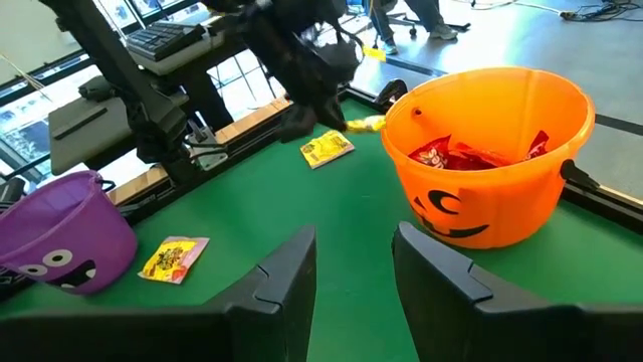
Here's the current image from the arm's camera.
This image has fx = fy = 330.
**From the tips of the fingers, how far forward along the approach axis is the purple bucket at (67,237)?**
254 mm

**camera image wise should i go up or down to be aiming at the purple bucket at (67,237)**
down

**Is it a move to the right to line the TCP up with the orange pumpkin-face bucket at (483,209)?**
yes

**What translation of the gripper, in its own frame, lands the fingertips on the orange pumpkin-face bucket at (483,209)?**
right: 126 mm, down: 68 mm, forward: 162 mm

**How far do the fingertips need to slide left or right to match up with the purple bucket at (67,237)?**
left: 334 mm

